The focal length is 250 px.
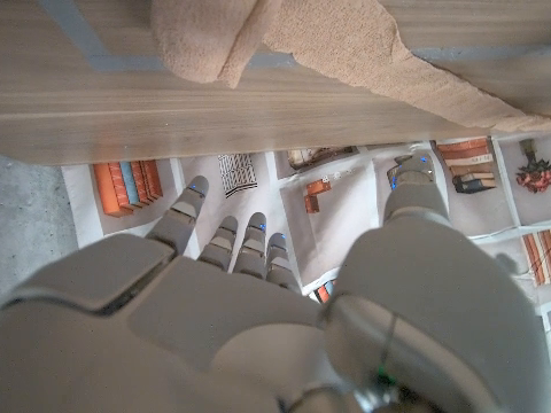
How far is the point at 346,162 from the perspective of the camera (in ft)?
1.693

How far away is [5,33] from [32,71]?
1.58 inches

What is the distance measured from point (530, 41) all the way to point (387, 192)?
11.62 inches

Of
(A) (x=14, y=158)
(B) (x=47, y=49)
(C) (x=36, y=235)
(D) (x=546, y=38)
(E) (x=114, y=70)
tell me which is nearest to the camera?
(B) (x=47, y=49)

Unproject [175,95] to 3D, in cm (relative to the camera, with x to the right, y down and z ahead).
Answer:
(-10.6, -10.7, 27.2)

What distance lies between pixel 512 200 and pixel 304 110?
0.540 metres

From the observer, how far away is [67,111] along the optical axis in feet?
0.896

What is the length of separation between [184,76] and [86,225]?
40.5 centimetres

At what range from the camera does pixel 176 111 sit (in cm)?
30.2

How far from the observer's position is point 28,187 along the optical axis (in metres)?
0.405

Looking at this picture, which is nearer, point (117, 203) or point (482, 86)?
point (482, 86)

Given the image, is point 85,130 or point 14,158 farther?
point 14,158

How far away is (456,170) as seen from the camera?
54.8 cm

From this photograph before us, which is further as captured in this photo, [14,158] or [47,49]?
[14,158]

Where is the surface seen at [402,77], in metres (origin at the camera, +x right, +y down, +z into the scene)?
(0.141, -0.132, 0.289)

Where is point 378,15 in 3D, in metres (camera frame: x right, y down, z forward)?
(0.078, -0.134, 0.200)

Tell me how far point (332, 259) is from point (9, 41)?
1.593 feet

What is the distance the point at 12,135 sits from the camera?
30.8 centimetres

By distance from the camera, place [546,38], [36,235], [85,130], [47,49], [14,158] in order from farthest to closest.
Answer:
[36,235]
[14,158]
[85,130]
[546,38]
[47,49]

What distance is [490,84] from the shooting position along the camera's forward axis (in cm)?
33.4

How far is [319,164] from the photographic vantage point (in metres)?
0.516

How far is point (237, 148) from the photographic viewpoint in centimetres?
45.1

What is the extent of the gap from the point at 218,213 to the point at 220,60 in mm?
346
